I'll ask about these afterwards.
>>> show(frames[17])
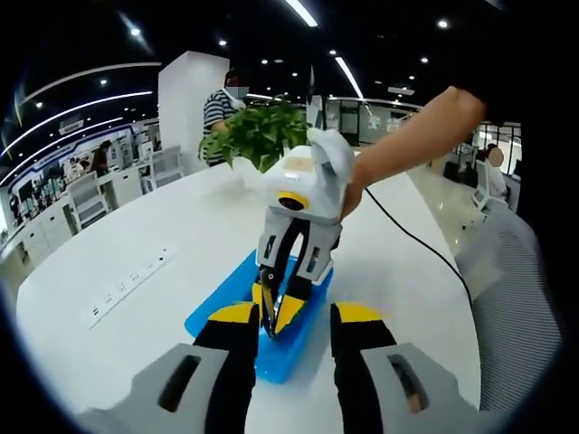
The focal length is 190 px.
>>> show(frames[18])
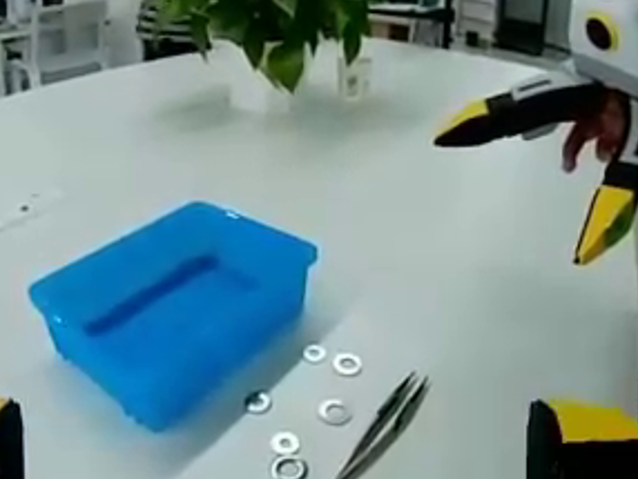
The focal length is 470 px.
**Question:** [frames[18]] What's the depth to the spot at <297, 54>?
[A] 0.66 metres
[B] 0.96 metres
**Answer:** A

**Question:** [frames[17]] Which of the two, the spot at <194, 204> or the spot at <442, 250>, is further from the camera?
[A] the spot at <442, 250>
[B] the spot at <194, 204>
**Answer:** B

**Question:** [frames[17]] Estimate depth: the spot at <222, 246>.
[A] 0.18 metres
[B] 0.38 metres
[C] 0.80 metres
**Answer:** B

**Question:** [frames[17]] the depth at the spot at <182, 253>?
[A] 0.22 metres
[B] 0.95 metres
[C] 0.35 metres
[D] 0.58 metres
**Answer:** C

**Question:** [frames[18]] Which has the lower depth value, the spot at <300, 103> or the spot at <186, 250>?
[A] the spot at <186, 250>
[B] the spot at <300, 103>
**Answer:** A

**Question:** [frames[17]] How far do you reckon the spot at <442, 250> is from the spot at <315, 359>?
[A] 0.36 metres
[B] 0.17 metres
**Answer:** A

